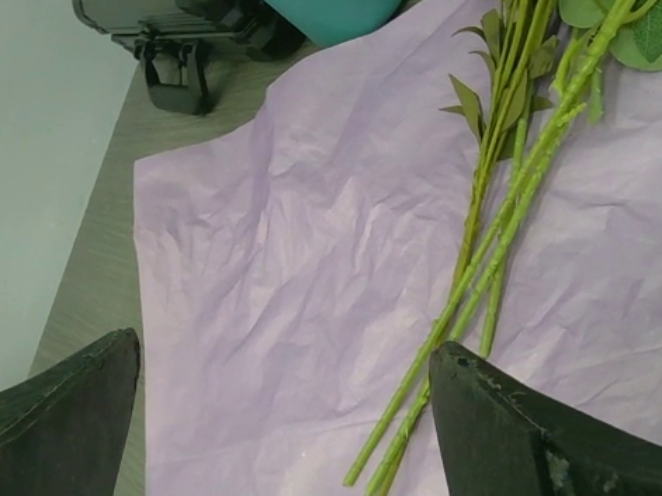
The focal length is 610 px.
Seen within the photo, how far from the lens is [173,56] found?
624 millimetres

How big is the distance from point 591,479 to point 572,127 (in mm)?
272

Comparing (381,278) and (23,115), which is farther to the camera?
(23,115)

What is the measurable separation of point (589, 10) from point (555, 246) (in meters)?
0.12

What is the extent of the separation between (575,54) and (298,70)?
20.8cm

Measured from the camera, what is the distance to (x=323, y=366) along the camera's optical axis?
1.247 feet

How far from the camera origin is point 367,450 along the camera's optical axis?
334 millimetres

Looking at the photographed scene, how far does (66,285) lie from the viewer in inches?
28.25

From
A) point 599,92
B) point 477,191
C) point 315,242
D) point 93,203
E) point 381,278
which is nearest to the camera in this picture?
point 599,92

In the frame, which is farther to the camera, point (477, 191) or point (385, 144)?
point (385, 144)

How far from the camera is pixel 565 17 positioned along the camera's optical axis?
12.40 inches

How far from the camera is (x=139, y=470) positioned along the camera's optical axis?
48.9 centimetres

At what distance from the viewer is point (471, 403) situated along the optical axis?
0.379ft

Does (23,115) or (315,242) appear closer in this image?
(315,242)

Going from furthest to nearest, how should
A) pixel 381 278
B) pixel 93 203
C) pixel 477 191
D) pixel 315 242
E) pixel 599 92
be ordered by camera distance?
pixel 93 203 → pixel 315 242 → pixel 381 278 → pixel 477 191 → pixel 599 92

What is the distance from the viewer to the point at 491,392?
4.19 inches

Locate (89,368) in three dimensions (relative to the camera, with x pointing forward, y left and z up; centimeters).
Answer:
(11.3, 4.7, -2.3)

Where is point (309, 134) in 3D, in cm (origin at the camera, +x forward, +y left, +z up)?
(44.2, 1.6, 8.1)

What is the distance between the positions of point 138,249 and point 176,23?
202 mm

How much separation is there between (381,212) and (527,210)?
0.308 ft

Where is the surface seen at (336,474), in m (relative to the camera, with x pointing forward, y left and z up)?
(0.345, -0.003, -0.131)

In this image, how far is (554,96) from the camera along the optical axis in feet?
1.06

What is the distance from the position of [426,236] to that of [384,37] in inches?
6.26
